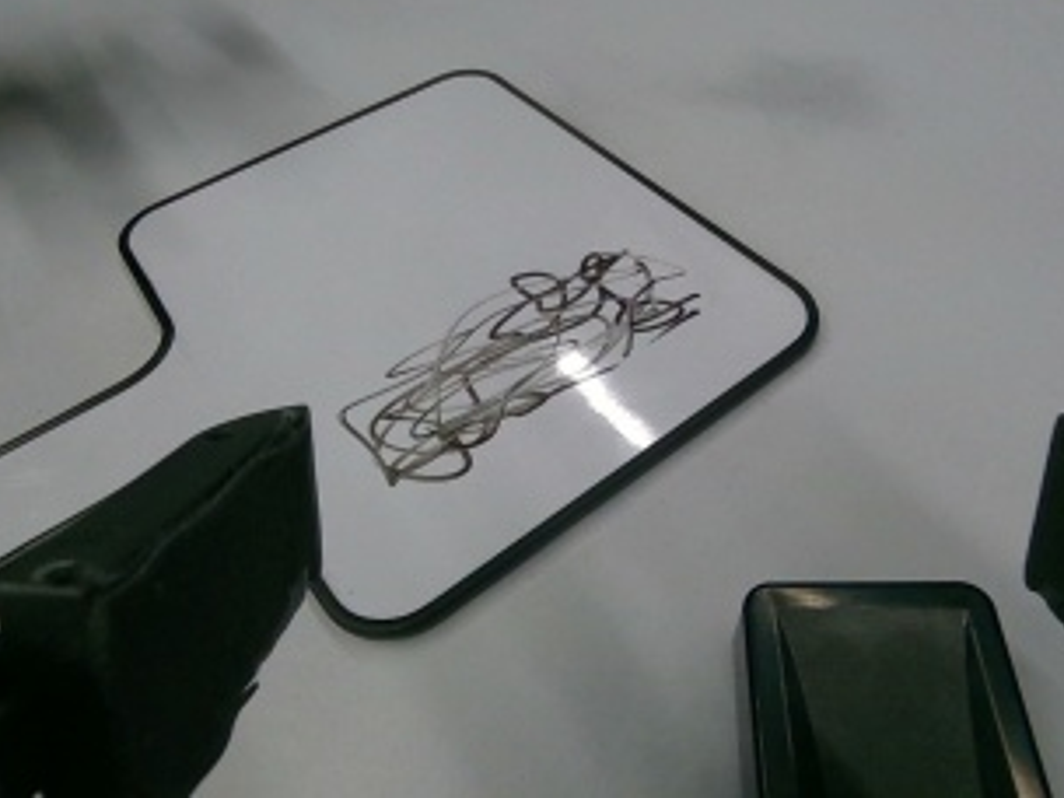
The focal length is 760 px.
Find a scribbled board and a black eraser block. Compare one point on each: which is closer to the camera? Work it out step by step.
Scribbled board: at (488, 348), depth ≈ 22.8 cm
Black eraser block: at (883, 694), depth ≈ 14.0 cm
Compare the depths: 14.0 < 22.8
Answer: black eraser block
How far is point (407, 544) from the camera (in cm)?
19.0
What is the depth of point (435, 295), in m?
0.243
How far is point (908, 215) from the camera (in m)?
0.257
